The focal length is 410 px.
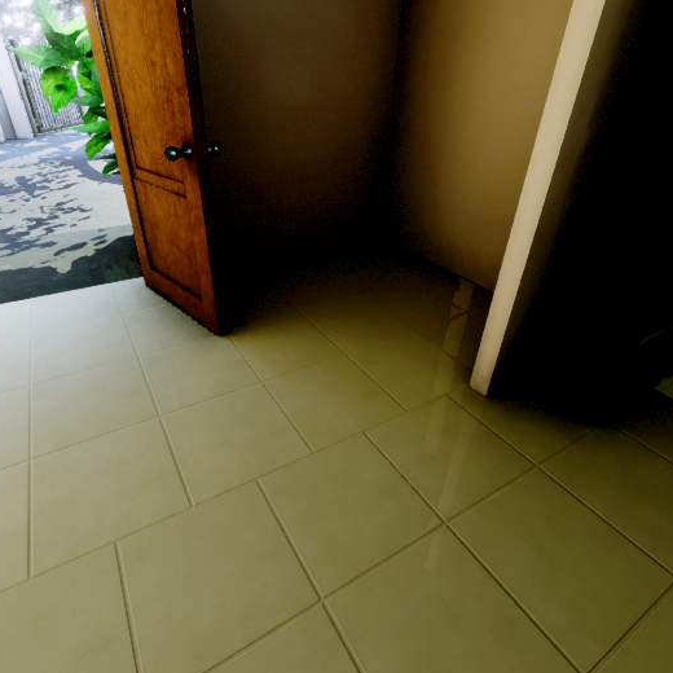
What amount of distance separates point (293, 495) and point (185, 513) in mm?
383

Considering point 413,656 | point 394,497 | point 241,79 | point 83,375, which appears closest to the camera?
point 413,656

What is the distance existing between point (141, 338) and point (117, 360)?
0.72 ft

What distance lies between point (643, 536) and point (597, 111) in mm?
1463

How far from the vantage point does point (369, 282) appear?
3.08 meters

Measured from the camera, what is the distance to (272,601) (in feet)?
4.04

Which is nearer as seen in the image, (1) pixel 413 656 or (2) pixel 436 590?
(1) pixel 413 656

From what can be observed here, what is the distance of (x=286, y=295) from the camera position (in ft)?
9.37

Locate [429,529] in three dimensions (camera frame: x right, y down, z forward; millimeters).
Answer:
(315, 664, 1452)

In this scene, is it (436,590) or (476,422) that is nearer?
(436,590)

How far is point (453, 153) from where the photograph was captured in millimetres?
2985

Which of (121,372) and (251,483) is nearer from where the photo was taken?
(251,483)

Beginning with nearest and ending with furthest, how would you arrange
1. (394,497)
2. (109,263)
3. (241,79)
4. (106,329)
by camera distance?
(394,497)
(106,329)
(241,79)
(109,263)

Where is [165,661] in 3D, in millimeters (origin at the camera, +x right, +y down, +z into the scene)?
(-455, 860, 1090)

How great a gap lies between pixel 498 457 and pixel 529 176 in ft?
3.62

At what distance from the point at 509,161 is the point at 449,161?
1.63 feet

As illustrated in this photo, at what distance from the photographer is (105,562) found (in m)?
1.29

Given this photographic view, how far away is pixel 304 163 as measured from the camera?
3.20m

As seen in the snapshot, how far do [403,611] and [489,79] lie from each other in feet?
9.42

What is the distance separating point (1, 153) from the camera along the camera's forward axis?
8.75 meters

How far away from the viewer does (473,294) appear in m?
2.98

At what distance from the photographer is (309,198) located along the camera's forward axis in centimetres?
337

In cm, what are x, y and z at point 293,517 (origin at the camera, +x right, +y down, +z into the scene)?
(-15, 63, 146)
